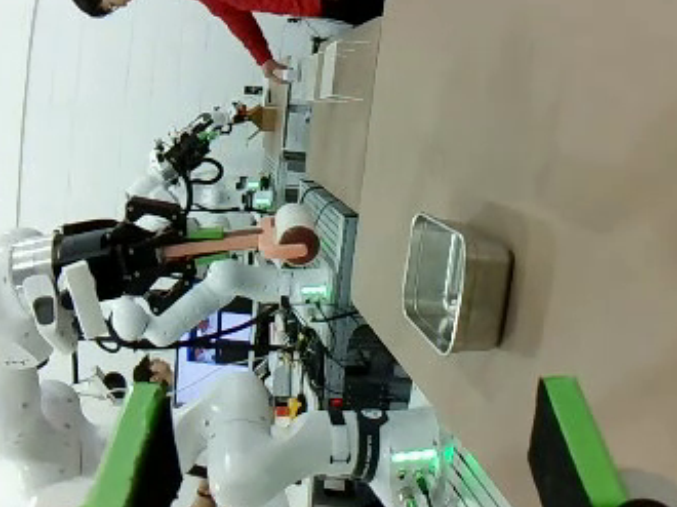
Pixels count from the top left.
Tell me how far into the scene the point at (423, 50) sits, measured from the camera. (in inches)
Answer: about 41.9in
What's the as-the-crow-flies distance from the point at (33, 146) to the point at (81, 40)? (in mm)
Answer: about 665mm
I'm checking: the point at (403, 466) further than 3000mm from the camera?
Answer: no
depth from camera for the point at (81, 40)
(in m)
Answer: about 3.927m
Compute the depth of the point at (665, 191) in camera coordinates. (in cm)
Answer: about 48.7cm
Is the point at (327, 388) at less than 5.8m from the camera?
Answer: yes
